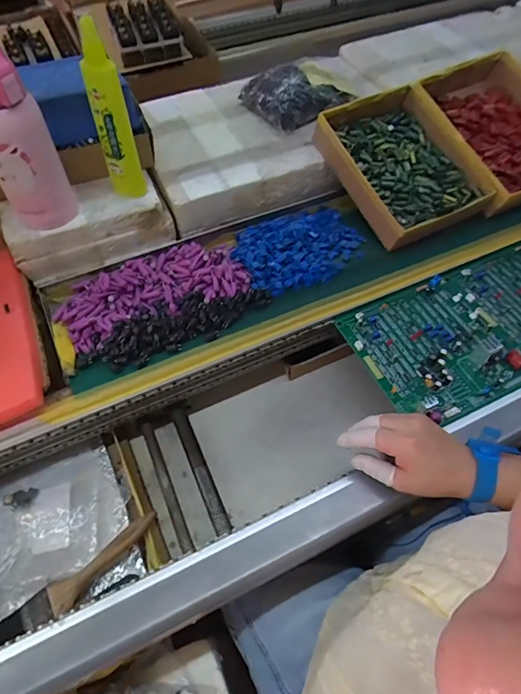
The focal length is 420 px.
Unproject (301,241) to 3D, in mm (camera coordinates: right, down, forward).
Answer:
(59, -153, 610)

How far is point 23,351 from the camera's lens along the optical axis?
49.7 centimetres

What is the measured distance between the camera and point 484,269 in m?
0.62

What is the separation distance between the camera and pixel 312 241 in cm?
62.1

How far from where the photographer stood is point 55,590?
45.2 cm

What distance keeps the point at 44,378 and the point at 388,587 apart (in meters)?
0.42

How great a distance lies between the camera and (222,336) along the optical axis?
53.5 centimetres

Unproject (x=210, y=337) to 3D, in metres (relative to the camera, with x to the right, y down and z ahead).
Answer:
(-0.063, -0.012, 0.535)

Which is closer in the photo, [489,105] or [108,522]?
[108,522]

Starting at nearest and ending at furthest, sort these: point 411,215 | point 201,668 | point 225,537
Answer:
point 225,537
point 201,668
point 411,215

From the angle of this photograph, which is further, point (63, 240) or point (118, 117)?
point (63, 240)

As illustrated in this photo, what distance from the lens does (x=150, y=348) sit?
517 mm

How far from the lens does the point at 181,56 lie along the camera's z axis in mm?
823

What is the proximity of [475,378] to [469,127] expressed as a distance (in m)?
0.47

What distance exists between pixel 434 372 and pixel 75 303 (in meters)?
0.47

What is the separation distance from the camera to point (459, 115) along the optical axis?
712 millimetres

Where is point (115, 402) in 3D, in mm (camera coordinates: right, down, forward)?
(-172, 65, 499)

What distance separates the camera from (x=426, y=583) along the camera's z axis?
0.984ft

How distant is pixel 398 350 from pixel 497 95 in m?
0.55

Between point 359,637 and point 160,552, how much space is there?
0.26 meters

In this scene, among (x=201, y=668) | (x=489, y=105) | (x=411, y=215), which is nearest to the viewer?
(x=201, y=668)

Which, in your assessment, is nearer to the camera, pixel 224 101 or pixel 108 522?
pixel 108 522

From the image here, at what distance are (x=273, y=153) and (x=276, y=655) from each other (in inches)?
27.32
